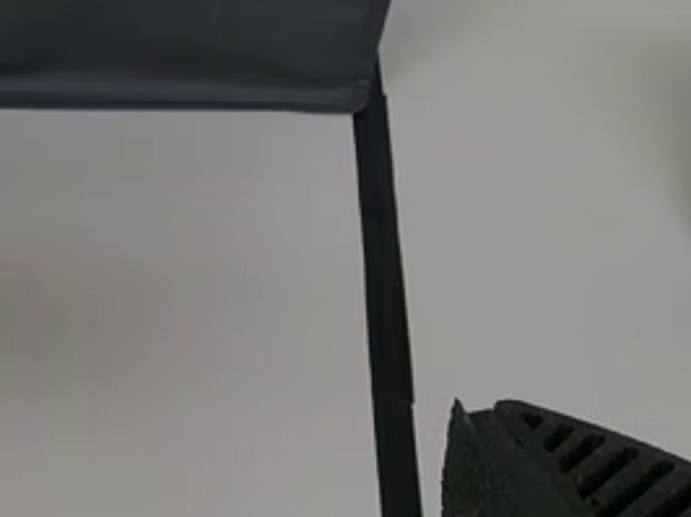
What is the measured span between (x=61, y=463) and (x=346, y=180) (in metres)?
0.207

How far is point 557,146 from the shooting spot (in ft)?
1.866

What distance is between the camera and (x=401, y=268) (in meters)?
0.514

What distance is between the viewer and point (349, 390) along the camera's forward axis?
475mm

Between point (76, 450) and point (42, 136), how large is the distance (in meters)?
0.174

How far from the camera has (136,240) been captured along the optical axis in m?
0.498

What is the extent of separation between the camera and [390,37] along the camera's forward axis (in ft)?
1.938

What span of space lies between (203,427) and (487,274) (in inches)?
6.38

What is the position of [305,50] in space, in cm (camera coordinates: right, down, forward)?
(-2.2, -10.2, 52.3)

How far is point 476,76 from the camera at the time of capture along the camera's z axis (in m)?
0.586

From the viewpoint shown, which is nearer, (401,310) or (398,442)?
(398,442)

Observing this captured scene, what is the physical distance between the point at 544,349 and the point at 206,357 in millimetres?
160

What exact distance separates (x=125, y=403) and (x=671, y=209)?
0.975 feet

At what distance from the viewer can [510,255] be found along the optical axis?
52.9cm

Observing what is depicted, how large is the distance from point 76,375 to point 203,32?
0.583ft

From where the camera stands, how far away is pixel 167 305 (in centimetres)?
48.2

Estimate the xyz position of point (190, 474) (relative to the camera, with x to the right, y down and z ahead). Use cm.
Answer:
(-6.8, 9.5, 44.1)

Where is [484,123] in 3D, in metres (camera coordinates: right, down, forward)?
(0.071, -0.070, 0.570)

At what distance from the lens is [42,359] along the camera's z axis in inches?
17.97
